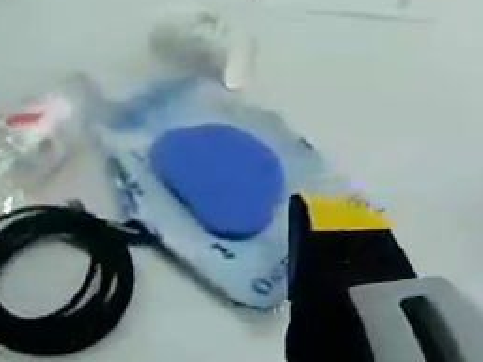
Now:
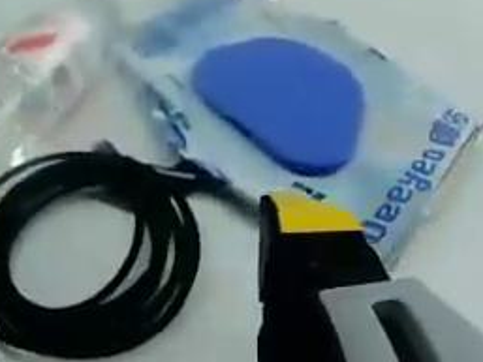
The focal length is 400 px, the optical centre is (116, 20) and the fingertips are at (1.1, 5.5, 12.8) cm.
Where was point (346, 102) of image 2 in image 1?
[269, 184]
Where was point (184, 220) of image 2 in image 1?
[127, 263]
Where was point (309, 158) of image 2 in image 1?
[229, 226]
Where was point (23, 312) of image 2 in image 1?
[3, 319]
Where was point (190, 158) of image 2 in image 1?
[137, 218]
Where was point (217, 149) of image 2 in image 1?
[160, 213]
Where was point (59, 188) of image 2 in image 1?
[36, 233]
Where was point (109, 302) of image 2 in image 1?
[68, 316]
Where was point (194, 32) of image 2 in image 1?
[158, 114]
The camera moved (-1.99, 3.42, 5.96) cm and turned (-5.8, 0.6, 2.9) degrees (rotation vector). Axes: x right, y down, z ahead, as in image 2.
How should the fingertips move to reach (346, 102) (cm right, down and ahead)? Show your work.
In image 1: (269, 184)
Lens distortion: too large to triangulate
Depth ≈ 18.2 cm
Right of the camera ≈ 12.1 cm
Down from the camera ≈ 4.3 cm
Offset = (right, down, depth) - fingertips = (12.1, 4.3, 18.2) - (1.1, 5.5, 12.8) = (11.0, -1.2, 5.4) cm
Is that point where the fingertips would close? no
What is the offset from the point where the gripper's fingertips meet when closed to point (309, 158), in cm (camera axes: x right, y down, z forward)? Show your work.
In image 1: (229, 226)
Lens distortion: too large to triangulate
Depth ≈ 16.4 cm
Right of the camera ≈ 9.0 cm
Down from the camera ≈ 6.5 cm
Offset = (right, down, depth) - fingertips = (9.0, 6.5, 16.4) - (1.1, 5.5, 12.8) = (7.9, 1.0, 3.6) cm
Is that point where the fingertips would close? no
